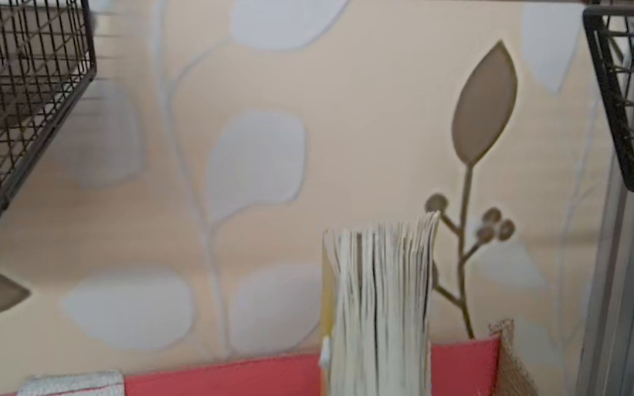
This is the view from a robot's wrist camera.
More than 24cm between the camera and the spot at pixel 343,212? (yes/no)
yes
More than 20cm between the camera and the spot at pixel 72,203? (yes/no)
yes
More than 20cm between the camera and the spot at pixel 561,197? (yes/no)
yes
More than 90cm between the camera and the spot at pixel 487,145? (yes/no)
no
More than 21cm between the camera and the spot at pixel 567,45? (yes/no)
yes
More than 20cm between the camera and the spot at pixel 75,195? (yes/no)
yes
